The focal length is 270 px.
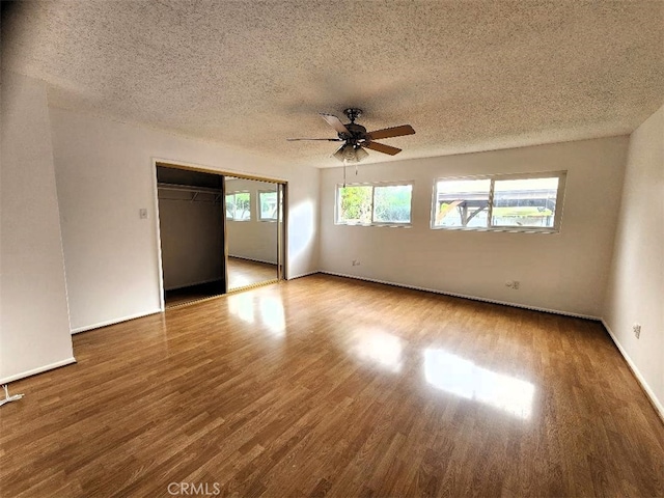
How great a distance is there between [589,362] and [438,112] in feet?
9.20

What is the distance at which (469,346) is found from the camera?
2.85 m

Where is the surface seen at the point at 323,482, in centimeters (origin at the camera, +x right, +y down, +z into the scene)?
(-5, 119, 138)

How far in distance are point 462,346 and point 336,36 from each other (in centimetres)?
292

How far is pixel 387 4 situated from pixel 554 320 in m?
4.12

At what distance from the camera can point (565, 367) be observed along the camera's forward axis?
8.11 ft

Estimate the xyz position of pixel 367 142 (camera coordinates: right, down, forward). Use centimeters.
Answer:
(36, -106, 270)

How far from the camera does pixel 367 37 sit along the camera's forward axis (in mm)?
1563

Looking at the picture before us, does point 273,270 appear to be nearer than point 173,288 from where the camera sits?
No

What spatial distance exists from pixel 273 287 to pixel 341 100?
11.7ft

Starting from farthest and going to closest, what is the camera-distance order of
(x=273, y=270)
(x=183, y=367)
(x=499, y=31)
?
(x=273, y=270)
(x=183, y=367)
(x=499, y=31)

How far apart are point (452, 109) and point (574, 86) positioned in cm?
87

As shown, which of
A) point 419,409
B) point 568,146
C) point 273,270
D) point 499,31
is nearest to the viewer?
point 499,31

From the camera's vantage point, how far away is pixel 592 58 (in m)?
1.71

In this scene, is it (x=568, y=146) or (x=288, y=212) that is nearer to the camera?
(x=568, y=146)

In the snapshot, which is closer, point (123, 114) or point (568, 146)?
point (123, 114)

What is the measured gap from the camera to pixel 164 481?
1.37 metres

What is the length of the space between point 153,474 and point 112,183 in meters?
3.01

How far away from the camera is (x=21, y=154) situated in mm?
2039

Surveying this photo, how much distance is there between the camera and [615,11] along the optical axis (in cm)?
132

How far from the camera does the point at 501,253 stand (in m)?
4.11

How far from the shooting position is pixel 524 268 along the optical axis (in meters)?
3.96

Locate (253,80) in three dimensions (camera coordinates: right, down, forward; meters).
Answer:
(-0.60, -1.30, 2.08)
